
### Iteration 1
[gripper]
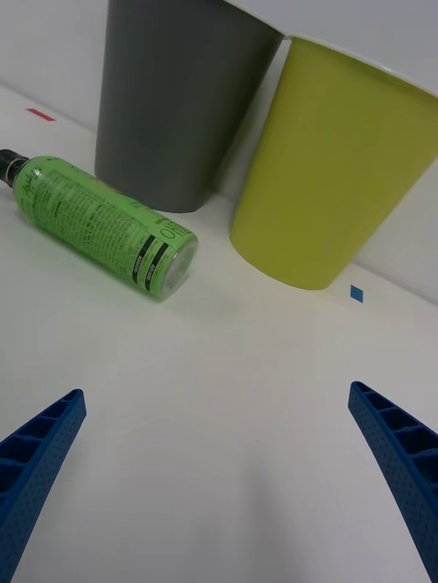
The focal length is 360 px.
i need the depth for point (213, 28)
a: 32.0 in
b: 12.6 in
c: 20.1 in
b

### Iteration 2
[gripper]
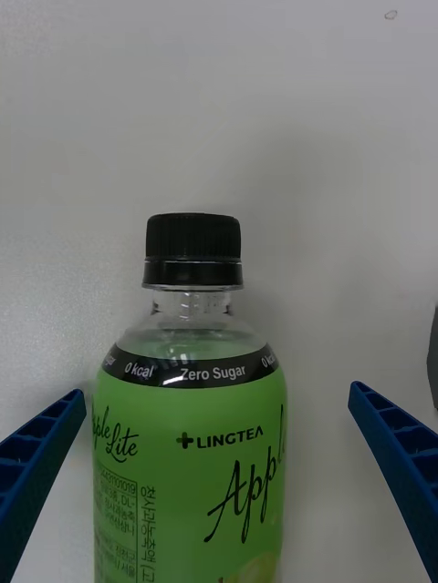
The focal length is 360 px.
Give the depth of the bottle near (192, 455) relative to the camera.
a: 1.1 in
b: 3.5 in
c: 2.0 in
b
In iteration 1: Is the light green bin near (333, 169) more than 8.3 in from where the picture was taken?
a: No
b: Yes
b
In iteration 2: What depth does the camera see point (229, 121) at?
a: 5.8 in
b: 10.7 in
a
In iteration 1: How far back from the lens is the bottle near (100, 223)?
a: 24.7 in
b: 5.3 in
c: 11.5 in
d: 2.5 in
c
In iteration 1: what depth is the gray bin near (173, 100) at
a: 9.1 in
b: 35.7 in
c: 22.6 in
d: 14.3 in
d
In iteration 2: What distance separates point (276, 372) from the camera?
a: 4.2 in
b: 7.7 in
a
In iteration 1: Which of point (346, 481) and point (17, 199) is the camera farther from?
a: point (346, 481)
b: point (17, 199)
b
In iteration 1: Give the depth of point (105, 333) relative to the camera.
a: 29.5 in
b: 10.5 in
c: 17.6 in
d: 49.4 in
b
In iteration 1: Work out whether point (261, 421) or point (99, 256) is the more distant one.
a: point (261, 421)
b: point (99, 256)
b
